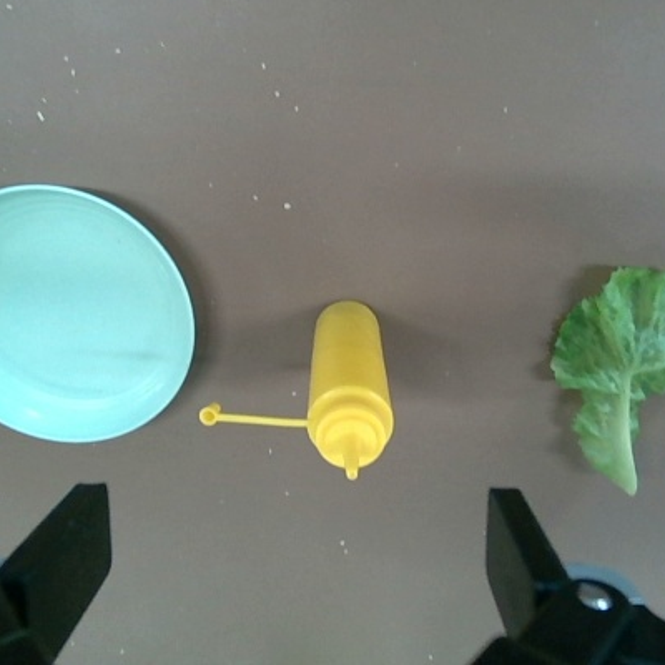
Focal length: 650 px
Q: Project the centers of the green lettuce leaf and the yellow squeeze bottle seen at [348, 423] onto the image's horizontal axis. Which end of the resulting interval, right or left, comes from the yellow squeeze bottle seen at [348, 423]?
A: left
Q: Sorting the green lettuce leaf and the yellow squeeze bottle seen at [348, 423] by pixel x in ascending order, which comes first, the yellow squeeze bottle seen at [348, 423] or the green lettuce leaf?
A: the yellow squeeze bottle
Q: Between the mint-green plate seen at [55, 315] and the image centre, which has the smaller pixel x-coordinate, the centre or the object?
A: the object
